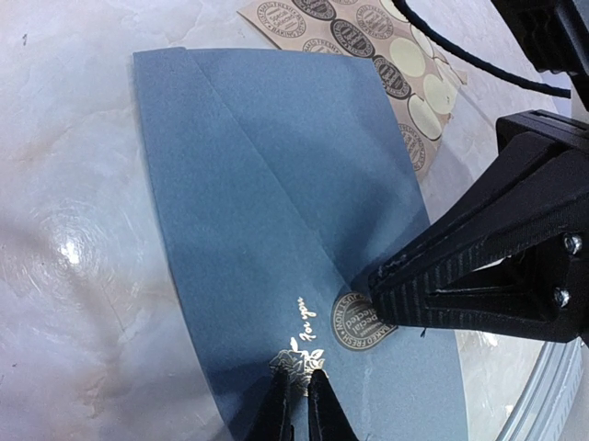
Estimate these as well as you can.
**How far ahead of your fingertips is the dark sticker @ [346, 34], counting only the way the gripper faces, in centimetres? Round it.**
11 centimetres

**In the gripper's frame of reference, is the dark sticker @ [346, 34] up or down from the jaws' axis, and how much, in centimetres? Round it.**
Up: 11 centimetres

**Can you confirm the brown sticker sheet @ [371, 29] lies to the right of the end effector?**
Yes

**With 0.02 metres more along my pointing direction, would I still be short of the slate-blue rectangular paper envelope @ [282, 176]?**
Yes

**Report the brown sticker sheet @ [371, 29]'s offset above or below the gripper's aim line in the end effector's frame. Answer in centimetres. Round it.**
Up: 11 centimetres

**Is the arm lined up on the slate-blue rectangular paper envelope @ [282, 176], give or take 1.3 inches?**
No

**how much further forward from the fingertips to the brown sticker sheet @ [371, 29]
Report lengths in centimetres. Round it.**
13 centimetres

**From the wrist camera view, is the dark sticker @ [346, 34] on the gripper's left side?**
No

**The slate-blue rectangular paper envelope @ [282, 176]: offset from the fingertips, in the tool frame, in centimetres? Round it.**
Left: 1 centimetre; up: 5 centimetres; forward: 4 centimetres

